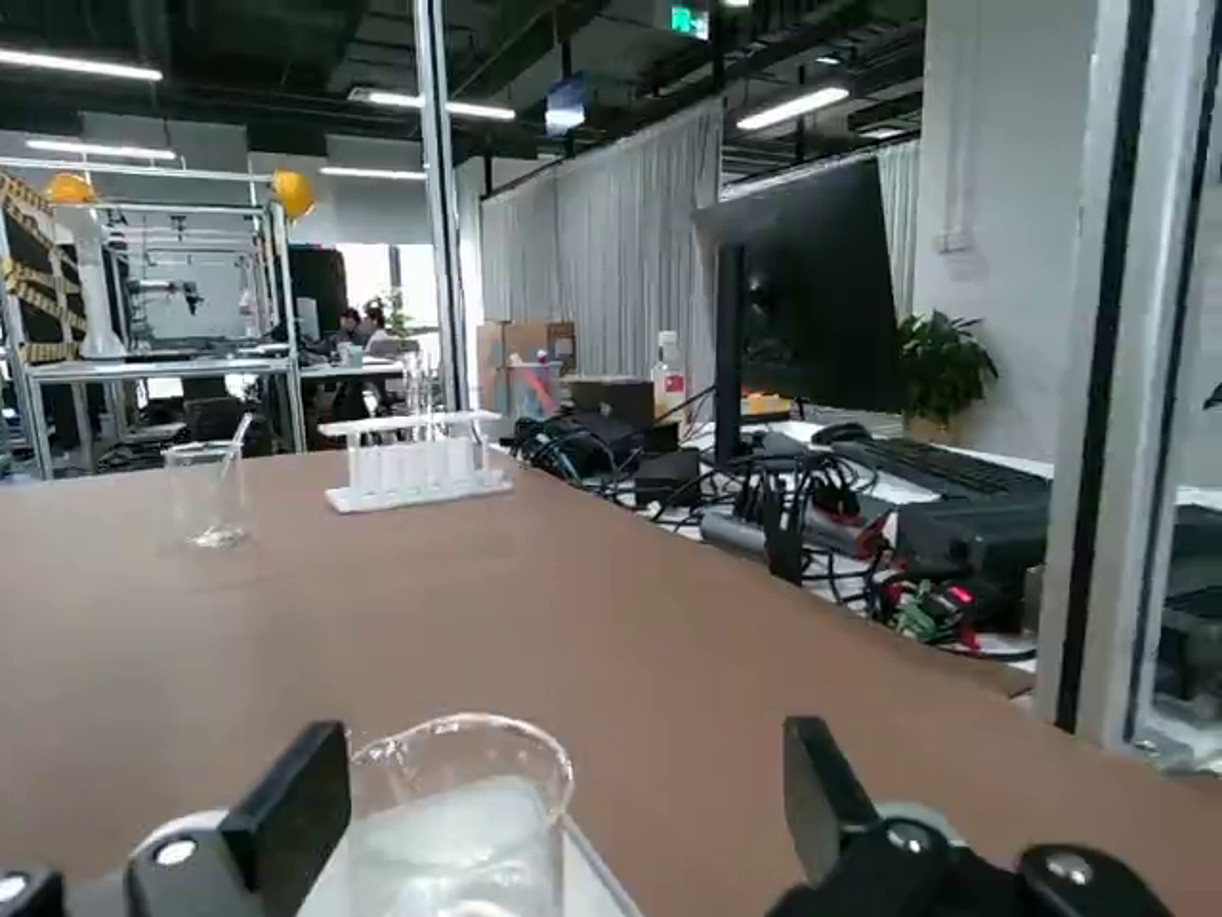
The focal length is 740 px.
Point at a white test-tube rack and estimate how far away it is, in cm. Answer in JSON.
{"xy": [440, 467], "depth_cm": 93.6}
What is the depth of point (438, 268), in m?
1.318
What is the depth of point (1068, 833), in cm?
30.9
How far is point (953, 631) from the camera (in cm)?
51.3
